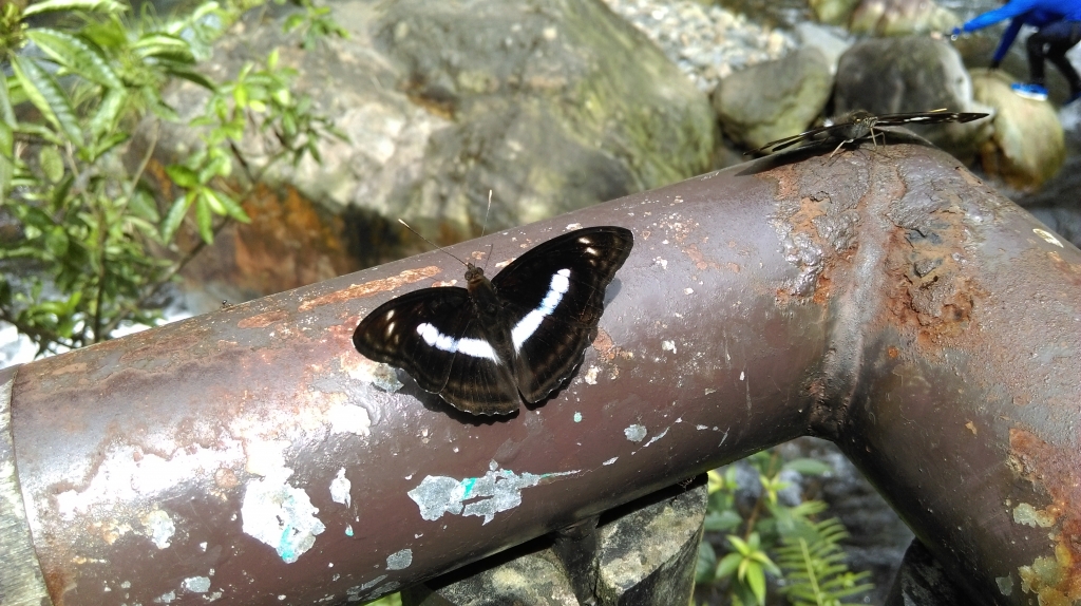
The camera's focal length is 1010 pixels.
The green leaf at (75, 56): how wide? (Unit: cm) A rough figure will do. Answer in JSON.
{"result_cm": 2}
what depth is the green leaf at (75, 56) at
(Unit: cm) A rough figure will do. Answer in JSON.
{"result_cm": 70}
